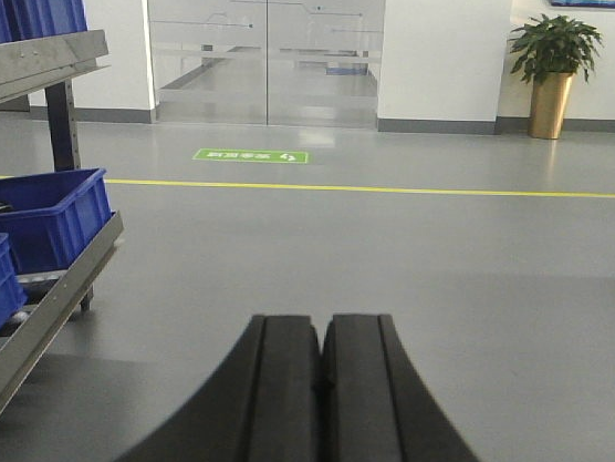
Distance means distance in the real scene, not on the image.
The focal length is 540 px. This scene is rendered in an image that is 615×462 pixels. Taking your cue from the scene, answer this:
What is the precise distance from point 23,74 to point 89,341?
0.874m

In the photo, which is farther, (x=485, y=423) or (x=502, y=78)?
(x=502, y=78)

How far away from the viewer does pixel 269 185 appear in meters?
2.953

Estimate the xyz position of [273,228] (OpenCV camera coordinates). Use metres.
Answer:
(-0.148, -0.010, 2.436)

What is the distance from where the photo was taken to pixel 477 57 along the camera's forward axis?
3.957m

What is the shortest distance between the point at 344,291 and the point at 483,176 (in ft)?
5.335

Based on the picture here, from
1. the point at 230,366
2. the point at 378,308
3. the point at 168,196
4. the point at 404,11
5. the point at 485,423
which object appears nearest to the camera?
the point at 230,366

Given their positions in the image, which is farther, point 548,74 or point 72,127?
point 548,74

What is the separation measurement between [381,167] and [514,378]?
1.920m

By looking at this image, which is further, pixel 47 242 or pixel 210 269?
pixel 210 269

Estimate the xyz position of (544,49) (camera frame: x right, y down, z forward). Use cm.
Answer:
(169.5, -129.5, 379.9)

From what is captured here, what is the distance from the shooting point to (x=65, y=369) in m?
1.537

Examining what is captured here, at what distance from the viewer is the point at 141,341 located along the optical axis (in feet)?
5.426

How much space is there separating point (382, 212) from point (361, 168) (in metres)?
0.692

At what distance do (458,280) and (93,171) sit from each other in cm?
132.6

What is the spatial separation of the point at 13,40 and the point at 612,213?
2678mm

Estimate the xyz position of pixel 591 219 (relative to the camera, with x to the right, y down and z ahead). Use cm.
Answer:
(137.3, -5.5, 262.6)

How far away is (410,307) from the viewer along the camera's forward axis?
6.166 feet

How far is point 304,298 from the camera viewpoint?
6.227 ft

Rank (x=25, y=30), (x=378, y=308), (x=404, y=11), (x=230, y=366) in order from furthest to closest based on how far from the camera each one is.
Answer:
(x=404, y=11)
(x=378, y=308)
(x=25, y=30)
(x=230, y=366)

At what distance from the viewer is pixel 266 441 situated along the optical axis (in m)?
0.088

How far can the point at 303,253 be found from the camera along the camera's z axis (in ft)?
7.291

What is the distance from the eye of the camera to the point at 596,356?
165.8 centimetres
